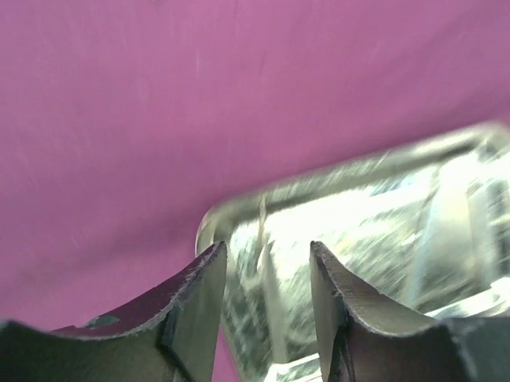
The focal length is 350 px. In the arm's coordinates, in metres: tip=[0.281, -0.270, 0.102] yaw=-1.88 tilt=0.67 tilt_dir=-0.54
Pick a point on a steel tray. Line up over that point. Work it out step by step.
Steel tray: pixel (426, 218)
Spot straight below the gripper: (250, 201)
Offset right in the image ~ 0.135 m
Offset up in the image ~ -0.018 m
Image right, in the arm's axes = (cos(yaw), sin(yaw)) = (cos(-1.88), sin(-1.88)) = (-0.304, -0.953)
Image up, in the arm's axes = (-sin(yaw), cos(yaw)) = (0.953, -0.304)
Move = offset right * image right + offset up * image up = 0.135 * (-0.304, -0.953) + (-0.018) * (0.953, -0.304) = (-0.058, -0.123) m
Goal = tip + move = (0.281, -0.270) + (-0.058, -0.123) = (0.223, -0.393) m
Distance to move = sqrt((-0.058)**2 + (-0.123)**2) = 0.136 m
Lined up to begin with (within 0.02 m)? 0.136 >= 0.02, so no
